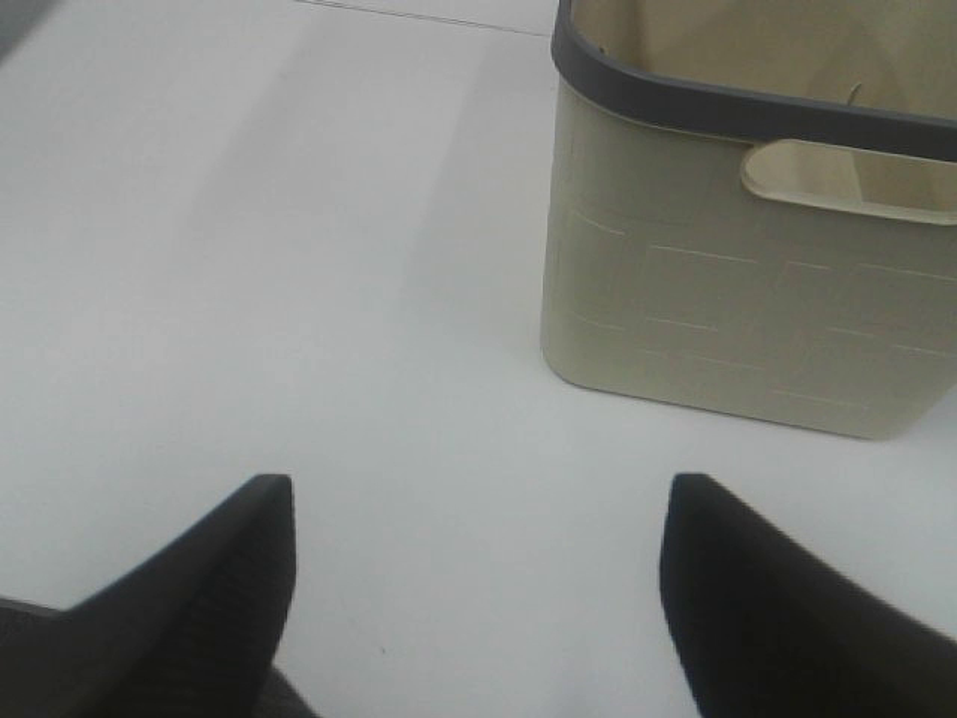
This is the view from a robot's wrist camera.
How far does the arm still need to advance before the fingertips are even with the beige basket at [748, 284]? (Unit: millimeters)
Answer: 197 mm.
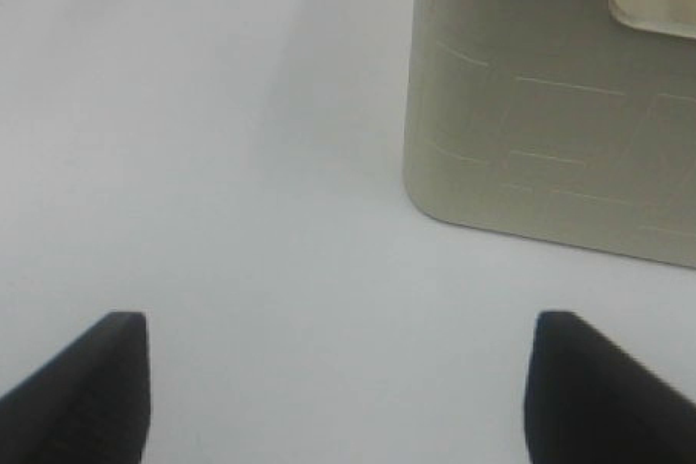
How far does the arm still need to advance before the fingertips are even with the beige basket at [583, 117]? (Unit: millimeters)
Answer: 200 mm.
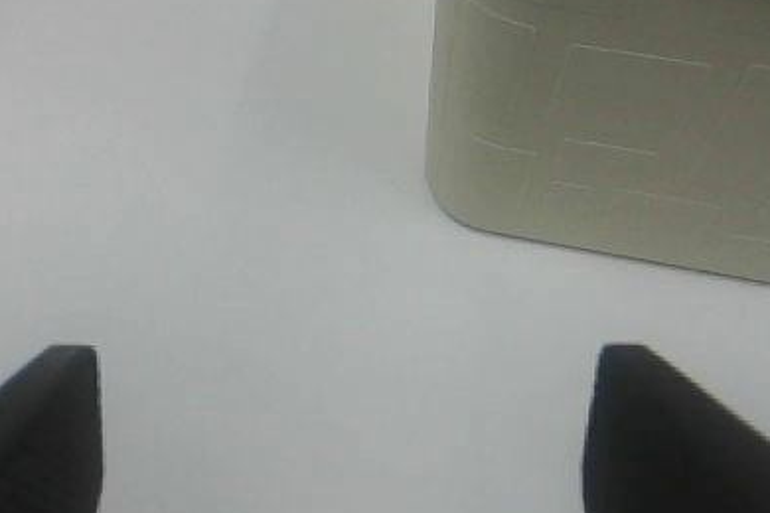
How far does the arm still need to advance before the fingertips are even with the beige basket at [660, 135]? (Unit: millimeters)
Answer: 211 mm.
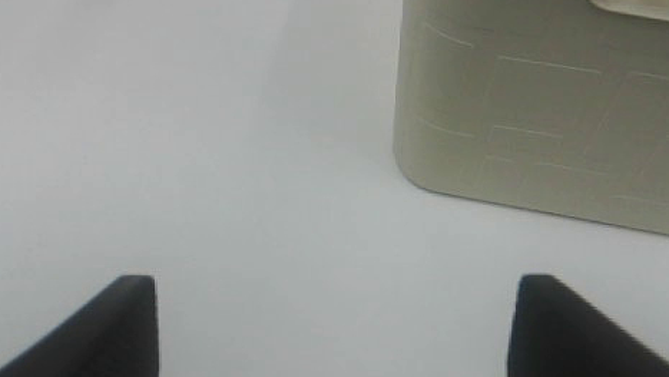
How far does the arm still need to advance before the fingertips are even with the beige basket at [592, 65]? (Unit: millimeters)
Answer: 189 mm.
